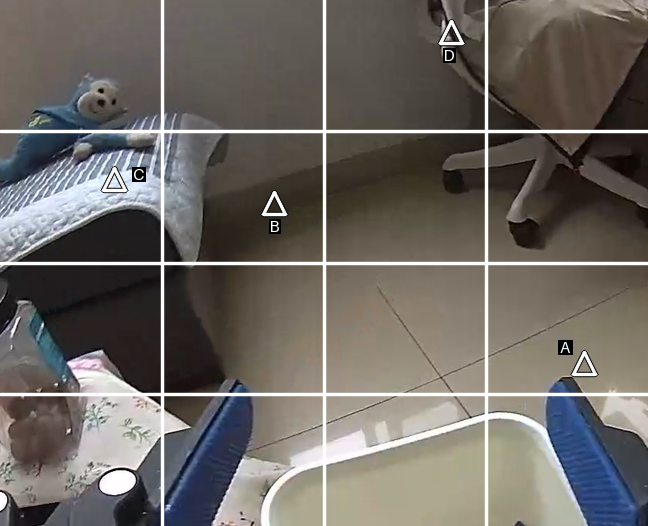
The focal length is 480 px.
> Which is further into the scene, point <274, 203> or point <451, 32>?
Point <274, 203>.
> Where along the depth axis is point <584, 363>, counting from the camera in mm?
672 mm.
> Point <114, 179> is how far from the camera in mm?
642 mm.
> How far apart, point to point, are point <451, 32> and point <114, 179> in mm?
577 mm.
